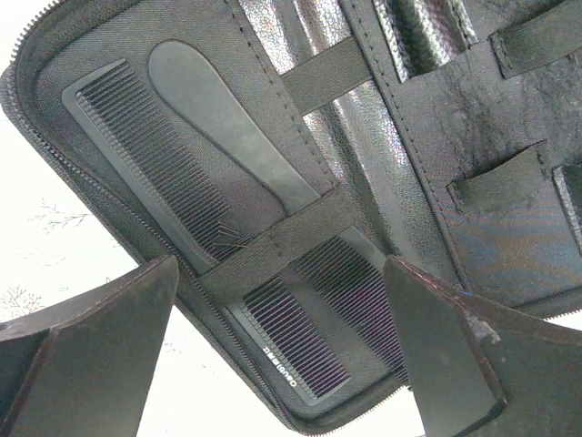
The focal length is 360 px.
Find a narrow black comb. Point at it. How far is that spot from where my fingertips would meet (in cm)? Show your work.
Where the fingertips would meet: at (280, 265), depth ~ 14.9 cm
Narrow black comb: at (271, 309), depth ~ 16.5 cm
Ahead = object depth - fingertip depth = 16.5 - 14.9 = 1.6 cm
Right of the fingertips ~ -0.4 cm
Down from the fingertips ~ 2.2 cm
Total distance = sqrt(ahead**2 + right**2 + down**2) = sqrt(1.6**2 + (-0.4)**2 + 2.2**2) = 2.7 cm
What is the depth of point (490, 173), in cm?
14.9
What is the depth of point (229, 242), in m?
0.151
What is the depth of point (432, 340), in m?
0.103
